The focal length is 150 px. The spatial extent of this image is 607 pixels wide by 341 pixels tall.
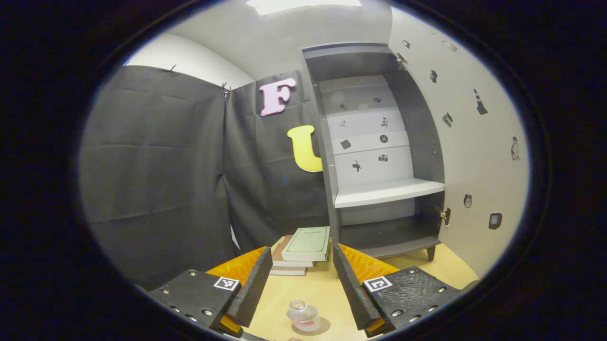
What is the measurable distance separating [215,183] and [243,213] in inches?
12.79

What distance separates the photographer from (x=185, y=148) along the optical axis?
2.421ft

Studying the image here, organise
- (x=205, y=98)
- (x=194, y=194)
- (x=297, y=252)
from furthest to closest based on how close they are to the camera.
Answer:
(x=205, y=98)
(x=194, y=194)
(x=297, y=252)

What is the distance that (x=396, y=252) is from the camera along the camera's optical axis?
0.35 metres

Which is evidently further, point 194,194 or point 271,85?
point 271,85

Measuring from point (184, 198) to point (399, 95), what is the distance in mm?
1314

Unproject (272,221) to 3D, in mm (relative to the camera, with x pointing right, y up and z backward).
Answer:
(-217, -392, -994)

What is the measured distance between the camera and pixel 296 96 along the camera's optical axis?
971 mm

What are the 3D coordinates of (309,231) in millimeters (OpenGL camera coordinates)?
(29, -358, -742)

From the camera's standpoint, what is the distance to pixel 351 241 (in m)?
0.50

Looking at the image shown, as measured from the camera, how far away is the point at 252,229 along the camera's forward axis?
1.01 meters

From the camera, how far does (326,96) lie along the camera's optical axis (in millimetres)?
719

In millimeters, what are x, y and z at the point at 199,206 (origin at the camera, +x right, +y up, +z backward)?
(-658, -248, -767)

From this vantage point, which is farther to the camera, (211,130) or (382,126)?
(211,130)

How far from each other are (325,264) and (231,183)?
858mm

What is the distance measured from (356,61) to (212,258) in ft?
4.92

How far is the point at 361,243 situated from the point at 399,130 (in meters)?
0.61

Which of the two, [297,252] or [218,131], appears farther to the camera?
[218,131]

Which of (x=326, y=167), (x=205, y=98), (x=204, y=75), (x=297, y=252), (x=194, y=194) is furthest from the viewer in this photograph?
(x=204, y=75)

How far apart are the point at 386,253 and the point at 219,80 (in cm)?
240.7

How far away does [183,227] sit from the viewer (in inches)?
24.33

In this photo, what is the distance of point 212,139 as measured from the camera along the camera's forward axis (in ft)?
3.17

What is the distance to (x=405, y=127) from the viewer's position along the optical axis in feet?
1.94
